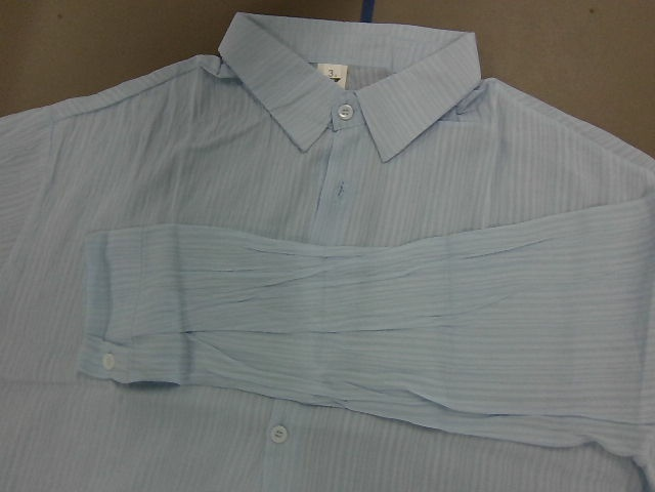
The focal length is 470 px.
Prompt: Let me know the depth of the surface at (587, 419). Measure in millimeters. Reply in plain English.
Response: The surface at (587, 419) sits about 332 mm away.

Prompt: the depth at the surface at (208, 383) (millimeters)? Reply in plain English.
Response: 358 mm or so.

Prompt: What depth would a depth sensor at the camera report for the surface at (317, 306) (millimeters)? Reply in plain English.
Response: I'd estimate 361 mm.

Prompt: From where this photo was taken, how far away is the surface at (298, 133) (millimeters)? Reply in plain English.
Response: Approximately 387 mm.

Prompt: Tell me how far into the scene the surface at (282, 245) sits, measured from the camera. Measure in millimeters. Reply in plain English.
Response: Estimated at 371 mm.

Prompt: Let me know the depth of the surface at (639, 123). Measure in millimeters. Reply in plain English.
Response: The camera is 373 mm from the surface at (639, 123).

